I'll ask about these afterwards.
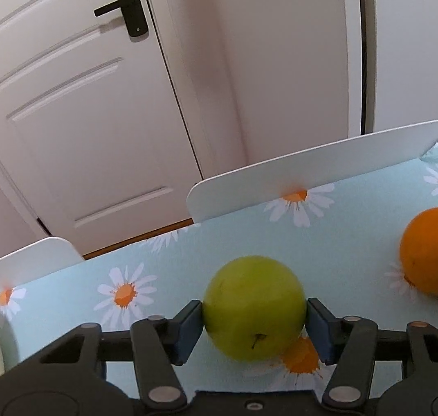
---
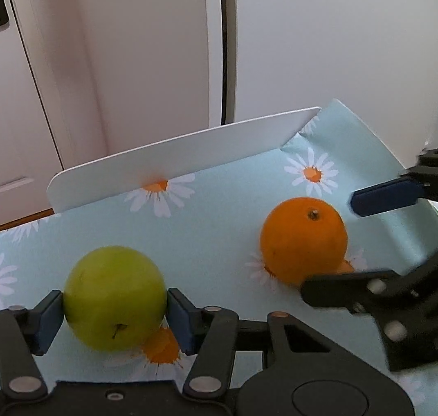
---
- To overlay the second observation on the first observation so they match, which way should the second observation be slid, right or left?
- right
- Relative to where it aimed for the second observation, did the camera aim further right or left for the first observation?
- left
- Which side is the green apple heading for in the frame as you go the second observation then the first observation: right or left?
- right
